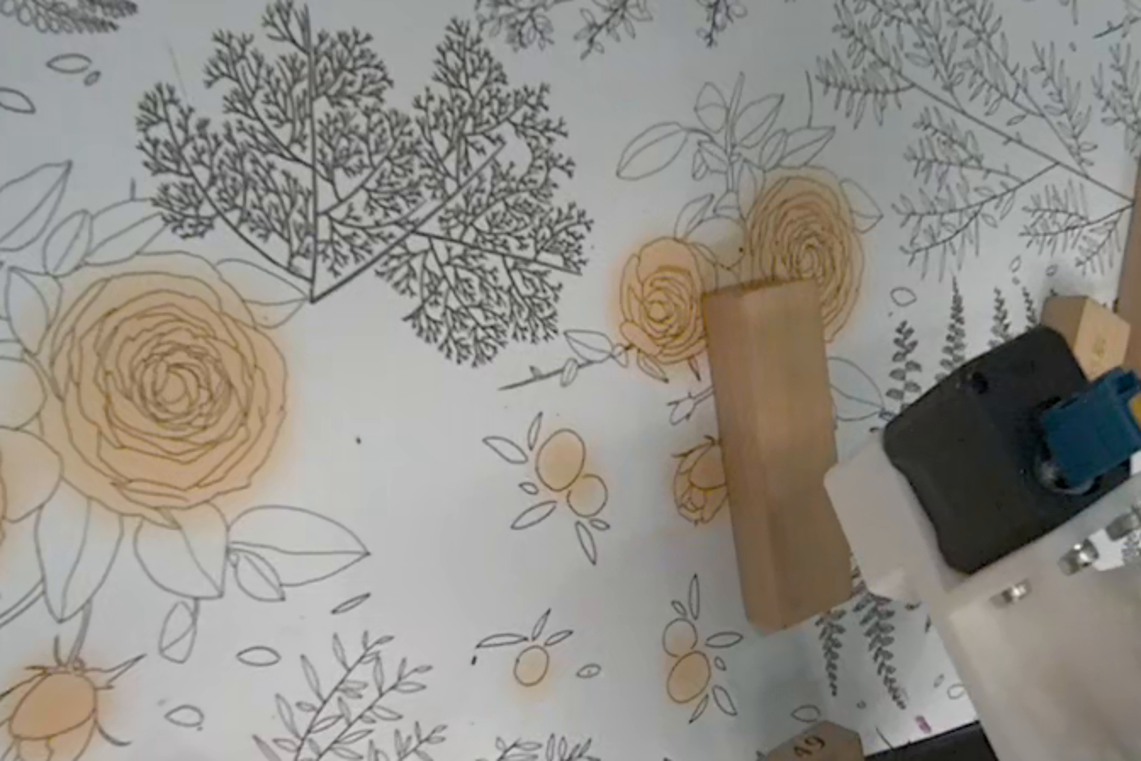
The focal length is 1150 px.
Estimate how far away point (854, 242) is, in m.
0.288
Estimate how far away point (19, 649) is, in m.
0.189
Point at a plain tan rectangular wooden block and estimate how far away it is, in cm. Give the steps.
Pixel: (775, 411)
Edges: (759, 284), (801, 620)
Apparent size = sqrt((801 - 759)**2 + (620 - 284)**2) = 339 px
Real size ~ 7.5 cm
Depth = focal length * real size / apparent size = 1150 * 7.5 / 339 = 25.4 cm
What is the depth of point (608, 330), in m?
0.249
